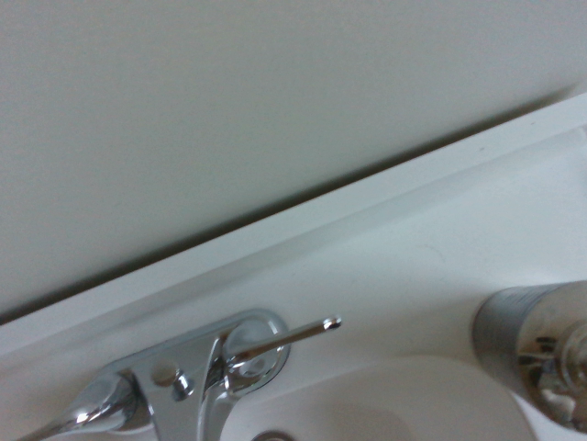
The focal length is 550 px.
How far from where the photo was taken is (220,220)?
13.16 inches

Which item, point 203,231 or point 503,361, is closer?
point 503,361

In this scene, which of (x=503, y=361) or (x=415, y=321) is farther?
(x=415, y=321)

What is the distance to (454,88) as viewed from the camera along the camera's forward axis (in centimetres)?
26.6

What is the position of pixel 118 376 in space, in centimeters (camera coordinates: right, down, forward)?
(-11.3, 10.3, 36.0)

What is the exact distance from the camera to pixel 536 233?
0.360m

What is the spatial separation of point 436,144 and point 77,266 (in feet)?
0.738

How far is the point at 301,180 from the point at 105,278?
15.0 cm

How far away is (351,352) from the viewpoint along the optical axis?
1.199 feet

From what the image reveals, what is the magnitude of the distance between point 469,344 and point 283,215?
149 mm

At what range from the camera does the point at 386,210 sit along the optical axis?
358mm

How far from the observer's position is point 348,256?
0.372 m

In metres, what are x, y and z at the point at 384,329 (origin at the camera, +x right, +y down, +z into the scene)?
(0.059, 0.075, 0.365)

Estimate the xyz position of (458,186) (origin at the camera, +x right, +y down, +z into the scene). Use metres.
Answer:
(0.105, -0.019, 0.360)

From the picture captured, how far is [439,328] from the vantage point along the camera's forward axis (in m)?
0.361

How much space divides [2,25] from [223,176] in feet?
0.428

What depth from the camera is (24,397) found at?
0.386 m

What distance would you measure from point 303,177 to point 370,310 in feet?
0.363

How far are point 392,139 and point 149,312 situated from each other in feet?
0.659

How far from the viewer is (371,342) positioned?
0.365 m
